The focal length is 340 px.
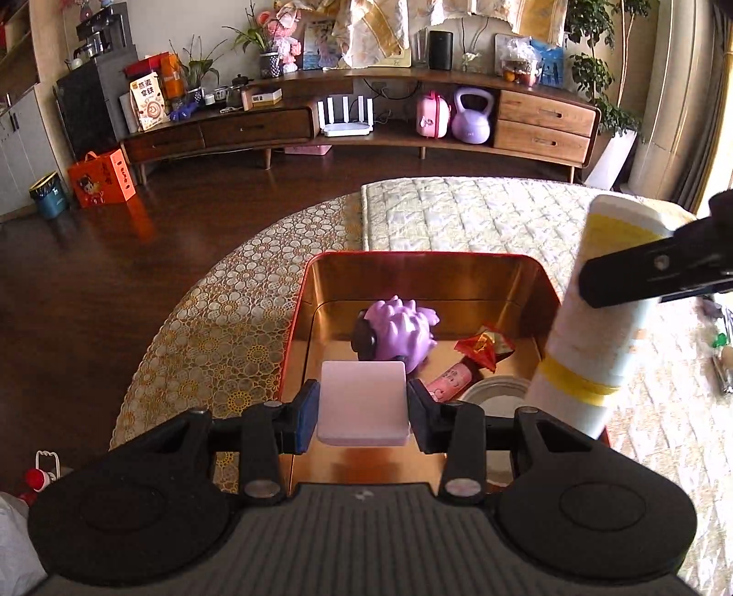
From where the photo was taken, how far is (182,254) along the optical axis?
3.973 ft

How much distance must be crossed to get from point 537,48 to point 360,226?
167.4cm

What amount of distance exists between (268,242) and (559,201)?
0.41 m

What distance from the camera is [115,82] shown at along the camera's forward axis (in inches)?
48.75

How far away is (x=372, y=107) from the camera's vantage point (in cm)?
157.5

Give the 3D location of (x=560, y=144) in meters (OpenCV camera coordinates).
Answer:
(0.927, -0.758, 1.295)

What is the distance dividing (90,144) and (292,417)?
2350 mm

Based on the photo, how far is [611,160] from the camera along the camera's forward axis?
1277 millimetres

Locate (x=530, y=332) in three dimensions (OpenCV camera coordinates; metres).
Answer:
(0.137, 0.022, 0.259)

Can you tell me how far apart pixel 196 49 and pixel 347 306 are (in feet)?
6.64

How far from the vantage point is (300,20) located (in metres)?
1.24

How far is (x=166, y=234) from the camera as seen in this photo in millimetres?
1315

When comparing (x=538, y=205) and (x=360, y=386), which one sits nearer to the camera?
(x=360, y=386)

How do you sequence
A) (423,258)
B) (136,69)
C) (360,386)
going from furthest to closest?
(136,69) > (423,258) > (360,386)

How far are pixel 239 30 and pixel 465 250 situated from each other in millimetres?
1814

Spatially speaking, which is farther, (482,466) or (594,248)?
(594,248)

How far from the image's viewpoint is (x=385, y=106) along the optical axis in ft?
5.16

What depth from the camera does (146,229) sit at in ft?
4.47

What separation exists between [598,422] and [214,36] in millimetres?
2135

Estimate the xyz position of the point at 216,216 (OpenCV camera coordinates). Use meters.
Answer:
(-0.640, -0.392, 1.372)

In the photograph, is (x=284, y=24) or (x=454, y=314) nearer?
(x=454, y=314)

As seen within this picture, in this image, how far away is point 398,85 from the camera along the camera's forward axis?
1.51 meters

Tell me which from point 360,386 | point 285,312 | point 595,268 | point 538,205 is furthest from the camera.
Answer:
point 538,205
